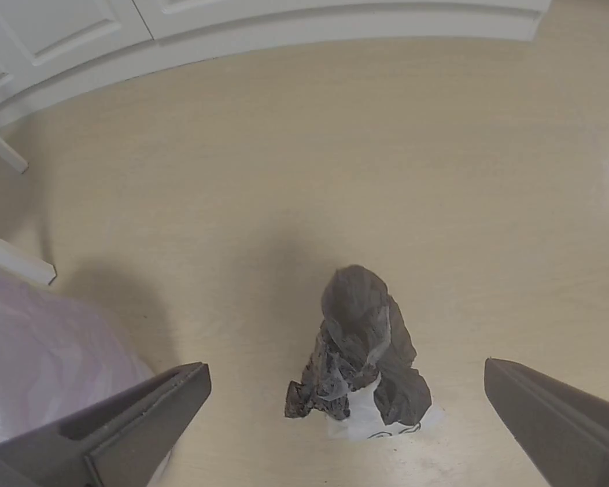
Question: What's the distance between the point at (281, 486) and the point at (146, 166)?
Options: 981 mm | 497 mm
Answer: 497 mm

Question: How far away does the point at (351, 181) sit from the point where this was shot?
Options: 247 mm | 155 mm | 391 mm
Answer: 391 mm

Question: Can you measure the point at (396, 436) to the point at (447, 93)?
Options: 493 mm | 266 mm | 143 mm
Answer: 493 mm

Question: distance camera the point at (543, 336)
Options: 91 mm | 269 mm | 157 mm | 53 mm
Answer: 269 mm

